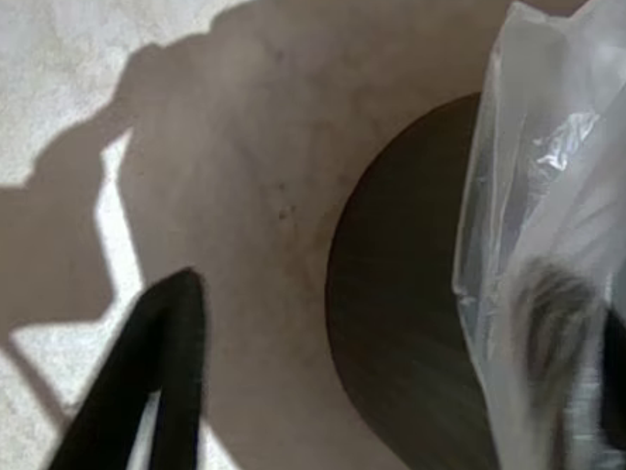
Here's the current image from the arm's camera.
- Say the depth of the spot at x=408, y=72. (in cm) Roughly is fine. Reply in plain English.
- Relative to the camera, the spot at x=408, y=72 sits at a depth of 44 cm.
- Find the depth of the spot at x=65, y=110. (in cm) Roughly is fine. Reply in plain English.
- Seen from the camera, the spot at x=65, y=110 lies at a depth of 40 cm.
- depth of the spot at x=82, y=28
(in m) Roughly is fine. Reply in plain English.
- Along the camera's viewing axis, the spot at x=82, y=28 is 0.39 m out.
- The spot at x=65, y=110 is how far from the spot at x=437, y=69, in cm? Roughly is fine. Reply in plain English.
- A string stretched from the spot at x=437, y=69 to the spot at x=65, y=110 would measure 17 cm.
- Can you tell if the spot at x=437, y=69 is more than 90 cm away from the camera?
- No.
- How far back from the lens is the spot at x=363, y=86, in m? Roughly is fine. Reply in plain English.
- From the viewpoint of this photo, the spot at x=363, y=86 is 0.44 m away.
